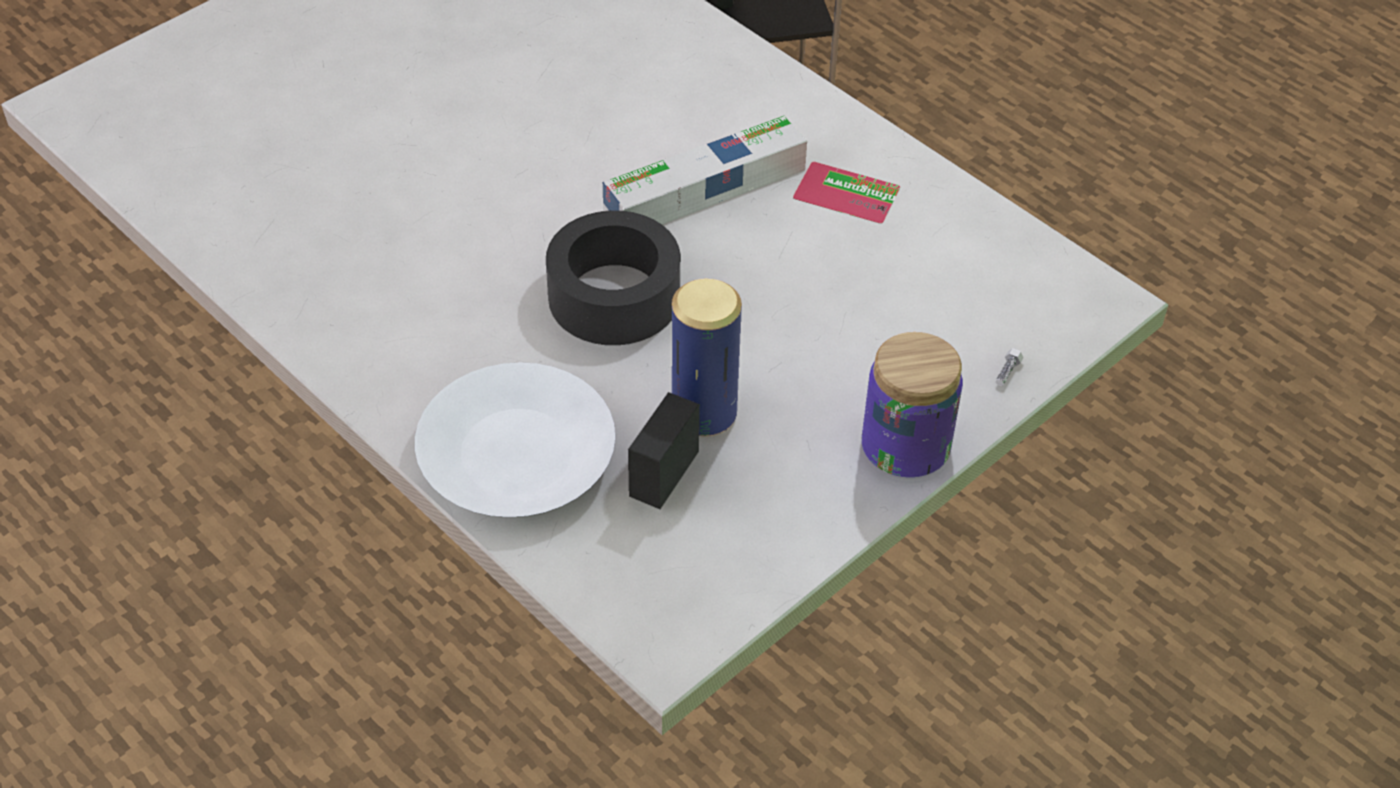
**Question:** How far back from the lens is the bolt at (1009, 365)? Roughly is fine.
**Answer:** About 1.5 meters from the camera.

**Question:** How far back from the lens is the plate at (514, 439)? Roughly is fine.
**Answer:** About 1.5 meters from the camera.

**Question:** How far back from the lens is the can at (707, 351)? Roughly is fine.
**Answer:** About 1.4 meters from the camera.

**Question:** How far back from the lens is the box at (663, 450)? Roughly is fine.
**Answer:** About 1.4 meters from the camera.

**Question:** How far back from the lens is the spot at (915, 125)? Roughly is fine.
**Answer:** About 3.0 meters from the camera.

